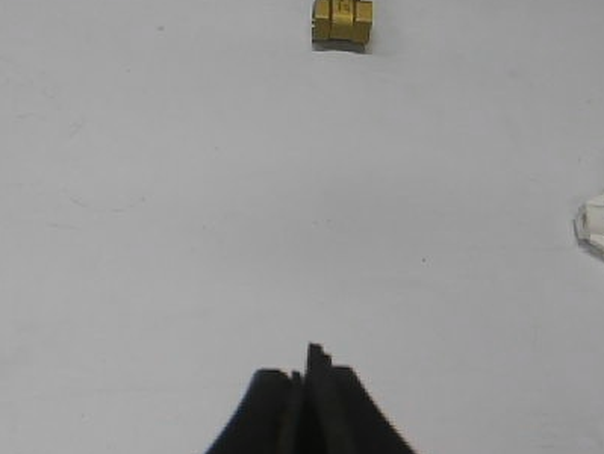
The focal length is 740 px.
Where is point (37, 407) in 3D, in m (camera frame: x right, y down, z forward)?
(-0.111, 0.076, 0.311)

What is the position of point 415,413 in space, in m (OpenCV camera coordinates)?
(0.050, 0.082, 0.324)

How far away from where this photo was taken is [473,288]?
36.3 cm

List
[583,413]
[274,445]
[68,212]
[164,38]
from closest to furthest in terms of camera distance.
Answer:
1. [274,445]
2. [583,413]
3. [68,212]
4. [164,38]

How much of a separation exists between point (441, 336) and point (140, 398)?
14.0 cm

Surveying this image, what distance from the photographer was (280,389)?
0.12 metres

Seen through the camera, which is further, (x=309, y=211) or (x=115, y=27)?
(x=115, y=27)

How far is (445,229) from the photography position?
382 mm

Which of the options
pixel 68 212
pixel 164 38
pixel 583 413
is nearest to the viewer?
pixel 583 413

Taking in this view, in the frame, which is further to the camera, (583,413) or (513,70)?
(513,70)

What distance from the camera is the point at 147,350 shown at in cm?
33.0

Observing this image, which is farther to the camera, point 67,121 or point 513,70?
point 513,70

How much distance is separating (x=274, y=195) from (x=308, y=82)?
85mm

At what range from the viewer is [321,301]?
352 mm

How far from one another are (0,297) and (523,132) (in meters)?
0.29

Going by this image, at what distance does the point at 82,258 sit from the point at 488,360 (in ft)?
0.65

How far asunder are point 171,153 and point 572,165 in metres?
0.22

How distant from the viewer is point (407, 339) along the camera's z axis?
1.130 ft

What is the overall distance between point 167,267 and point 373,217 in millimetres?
108

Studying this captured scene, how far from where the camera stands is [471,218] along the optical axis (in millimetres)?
388

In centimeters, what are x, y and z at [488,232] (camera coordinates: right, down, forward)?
(9.6, 0.3, 38.4)

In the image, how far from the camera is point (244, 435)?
0.10 m

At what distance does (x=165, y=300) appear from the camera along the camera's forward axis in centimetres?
34.5
